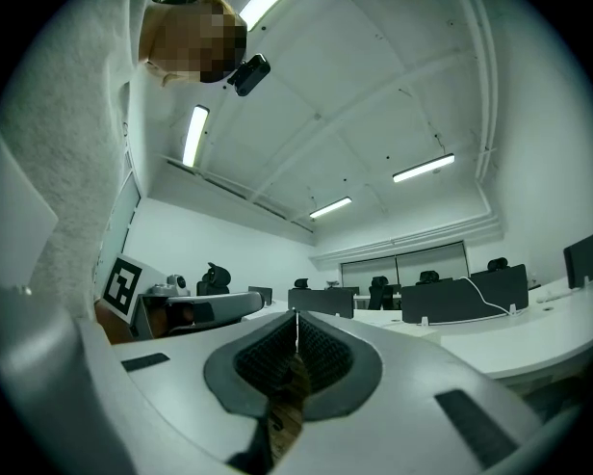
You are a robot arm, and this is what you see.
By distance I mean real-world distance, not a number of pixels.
[request] Distance of point (244, 176) relative to point (289, 210)?
[reply] 5.8 feet.
[request] Distance of point (253, 274) relative to point (417, 282)?
[reply] 11.8 feet.
[request] Distance of point (371, 298) relative to point (406, 326)?
[reply] 4.4 feet.
[request] depth of point (289, 210)
[reply] 15.0 feet.
[request] Is point (244, 176) more distant from the camera than 4.8 feet? Return a boolean.
[reply] True
[request] For this image, determine the depth of point (417, 282).
[reply] 7.5 feet.
[request] Is the camera more than 15 feet away from point (371, 298)? Return a boolean.
[reply] False
